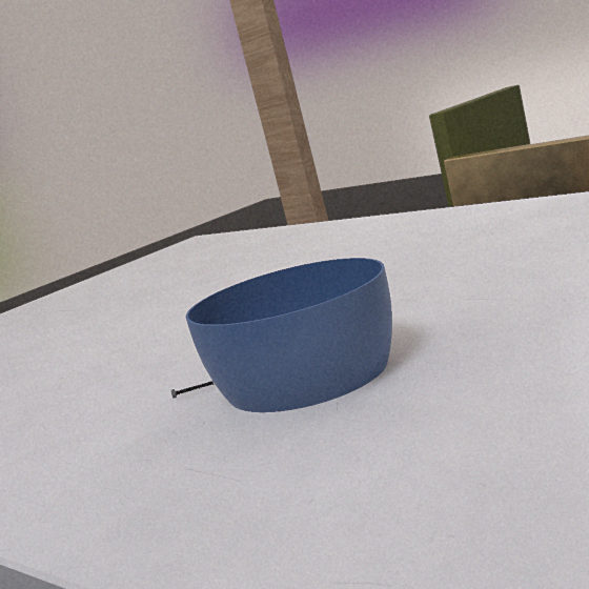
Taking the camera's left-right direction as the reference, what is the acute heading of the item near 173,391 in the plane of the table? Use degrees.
About 8 degrees
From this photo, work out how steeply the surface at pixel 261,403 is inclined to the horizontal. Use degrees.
About 68 degrees
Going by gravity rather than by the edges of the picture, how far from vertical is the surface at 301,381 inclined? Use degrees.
About 15 degrees
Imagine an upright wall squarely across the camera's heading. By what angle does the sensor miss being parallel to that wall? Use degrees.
About 13 degrees
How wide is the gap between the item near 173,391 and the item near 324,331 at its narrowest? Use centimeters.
About 1.3 centimeters
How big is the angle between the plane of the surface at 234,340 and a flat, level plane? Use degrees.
About 88 degrees
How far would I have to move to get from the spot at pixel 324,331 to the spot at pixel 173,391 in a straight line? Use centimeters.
About 12.6 centimeters
